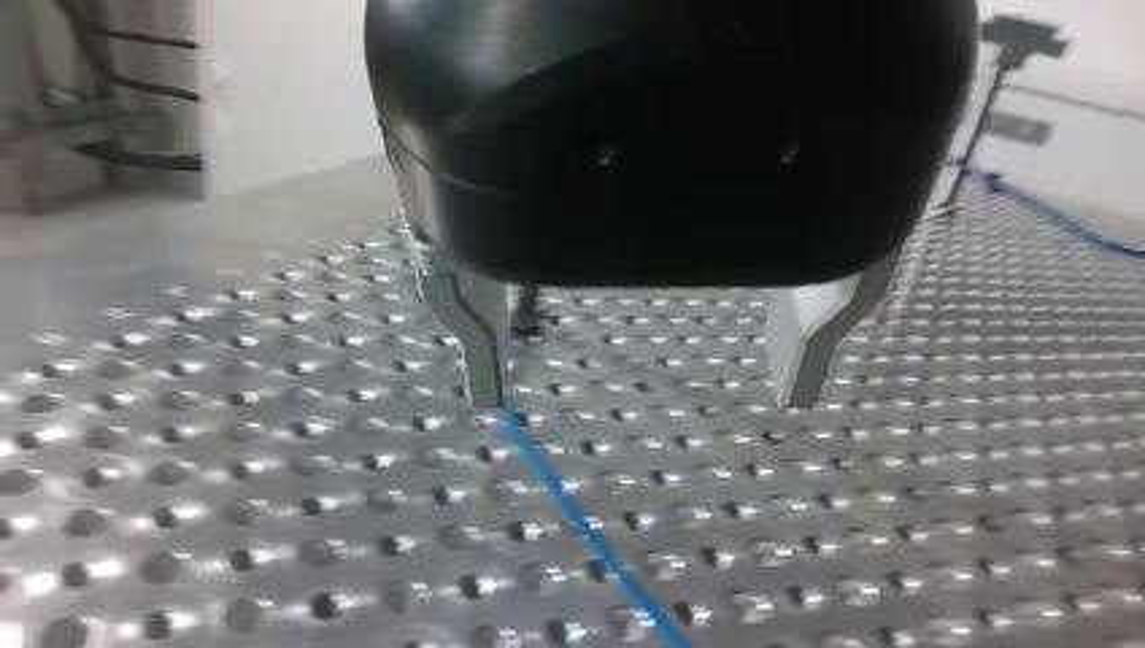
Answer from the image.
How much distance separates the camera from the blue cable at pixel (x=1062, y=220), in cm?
54.7

